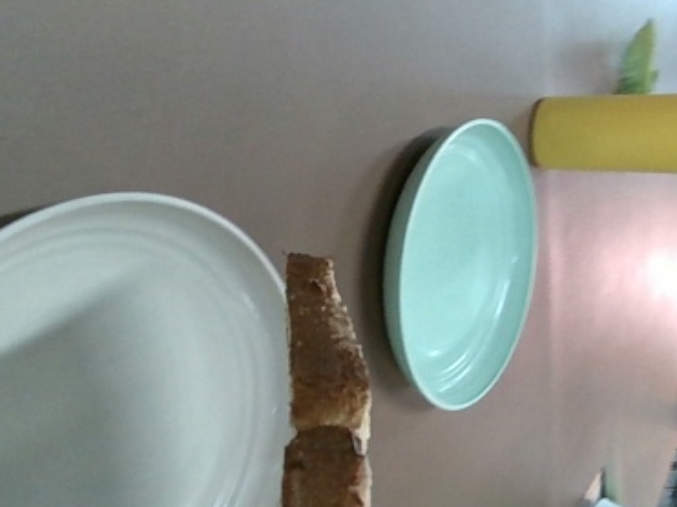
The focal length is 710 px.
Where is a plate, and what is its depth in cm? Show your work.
Pixel: (462, 237)
Opposite edges: (453, 409), (467, 123)
Size in the image = √((467 - 453)² + (409 - 123)²) = 286 px
Actual size ≈ 20.0 cm
Distance = focal length · actual size / size in the image = 710 · 20.0 / 286 = 49.7 cm
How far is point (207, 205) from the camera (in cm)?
32.1
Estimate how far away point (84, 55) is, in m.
0.262
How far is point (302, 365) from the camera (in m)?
0.146
